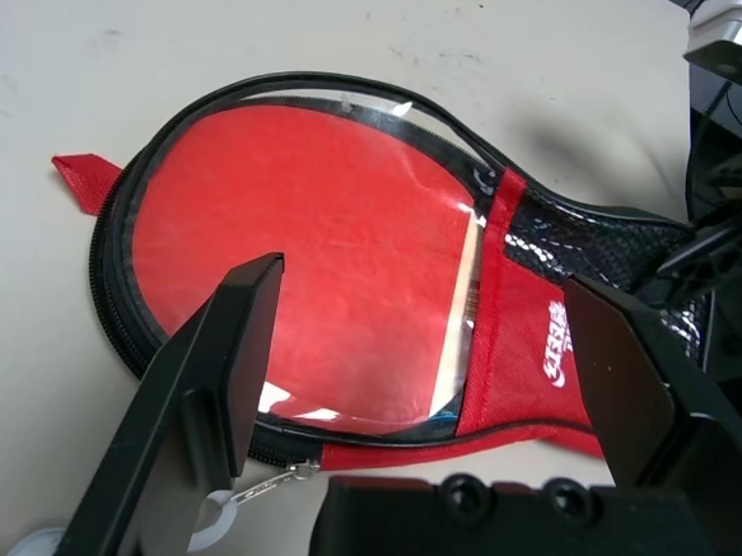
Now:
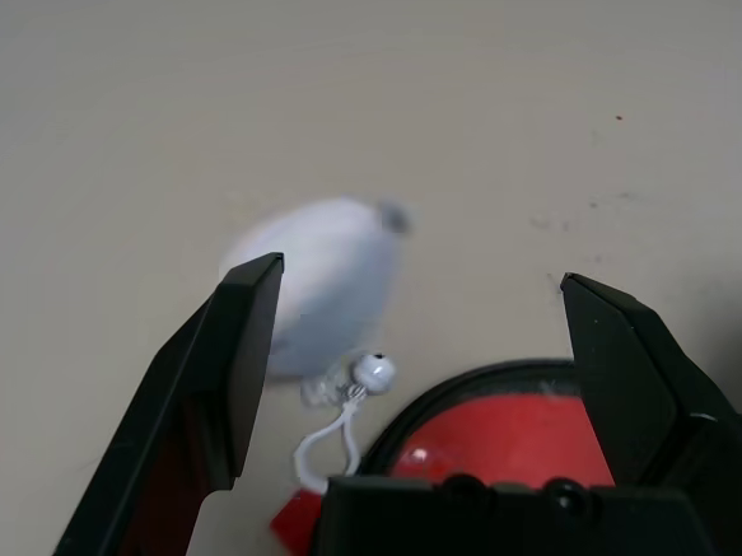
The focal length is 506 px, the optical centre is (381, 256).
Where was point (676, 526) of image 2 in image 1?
on the gripper
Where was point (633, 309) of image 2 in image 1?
on the gripper
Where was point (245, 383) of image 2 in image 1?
on the gripper
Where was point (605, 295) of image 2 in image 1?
on the gripper
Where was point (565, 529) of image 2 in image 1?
on the gripper
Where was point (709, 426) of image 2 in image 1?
on the gripper
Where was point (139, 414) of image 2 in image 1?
on the gripper
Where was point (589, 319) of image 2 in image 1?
on the gripper
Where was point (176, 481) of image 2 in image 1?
on the gripper
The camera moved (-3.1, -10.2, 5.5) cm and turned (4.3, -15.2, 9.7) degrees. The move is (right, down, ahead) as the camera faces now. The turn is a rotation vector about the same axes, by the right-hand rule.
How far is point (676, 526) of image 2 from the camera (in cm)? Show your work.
In image 1: it moves with the camera, so can't triangulate
Depth ≈ 5.8 cm
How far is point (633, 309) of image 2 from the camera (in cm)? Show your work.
In image 1: it moves with the camera, so can't triangulate
Depth ≈ 10.0 cm
